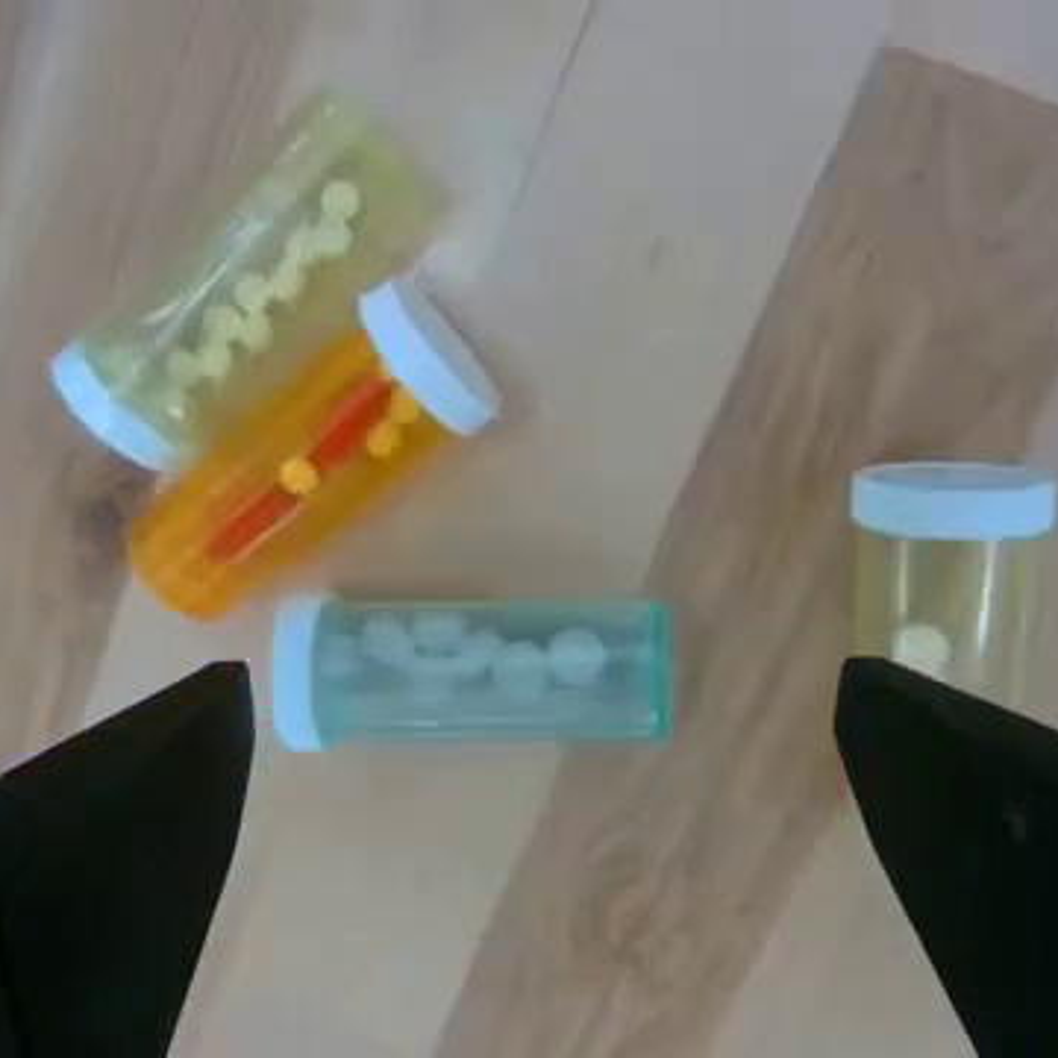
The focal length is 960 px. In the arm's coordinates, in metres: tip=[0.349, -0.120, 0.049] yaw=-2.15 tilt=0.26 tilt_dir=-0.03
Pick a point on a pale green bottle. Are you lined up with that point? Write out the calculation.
Pale green bottle: at (474, 674)
Going straight down, the gripper lands at: (573, 611)
Offset right in the picture ~ -0.016 m
Offset up in the picture ~ -0.010 m
Picture right, in the arm's axes = (cos(yaw), sin(yaw)) = (cos(-2.15), sin(-2.15)) = (-0.547, -0.837)
Picture up, in the arm's axes = (-sin(yaw), cos(yaw)) = (0.837, -0.547)
Move = offset right * picture right + offset up * picture up = -0.016 * (-0.547, -0.837) + (-0.010) * (0.837, -0.547) = (0.000, 0.019) m
Target = tip + move = (0.349, -0.120) + (0.000, 0.019) = (0.349, -0.101) m
Length of the move = sqrt(0.000**2 + 0.019**2) = 0.019 m
Lined up (within 0.02 m)? 0.019 < 0.02, so yes
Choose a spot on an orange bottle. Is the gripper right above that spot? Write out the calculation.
Orange bottle: at (307, 480)
Going straight down, the gripper lands at: (573, 611)
Offset right in the picture ~ -0.044 m
Offset up in the picture ~ 0.021 m
Picture right, in the arm's axes = (cos(yaw), sin(yaw)) = (cos(-2.15), sin(-2.15)) = (-0.547, -0.837)
Picture up, in the arm's axes = (-sin(yaw), cos(yaw)) = (0.837, -0.547)
Move = offset right * picture right + offset up * picture up = -0.044 * (-0.547, -0.837) + 0.021 * (0.837, -0.547) = (0.042, 0.025) m
Target = tip + move = (0.349, -0.120) + (0.042, 0.025) = (0.391, -0.095) m
Length of the move = sqrt(0.042**2 + 0.025**2) = 0.049 m
Lined up (within 0.02 m)? 0.049 >= 0.02, so no
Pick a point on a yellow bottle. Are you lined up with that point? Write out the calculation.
Yellow bottle: at (236, 286)
Going straight down, the gripper lands at: (573, 611)
Offset right in the picture ~ -0.056 m
Offset up in the picture ~ 0.054 m
Picture right, in the arm's axes = (cos(yaw), sin(yaw)) = (cos(-2.15), sin(-2.15)) = (-0.547, -0.837)
Picture up, in the arm's axes = (-sin(yaw), cos(yaw)) = (0.837, -0.547)
Move = offset right * picture right + offset up * picture up = -0.056 * (-0.547, -0.837) + 0.054 * (0.837, -0.547) = (0.076, 0.017) m
Target = tip + move = (0.349, -0.120) + (0.076, 0.017) = (0.425, -0.103) m
Length of the move = sqrt(0.076**2 + 0.017**2) = 0.078 m
Lined up (within 0.02 m)? 0.078 >= 0.02, so no
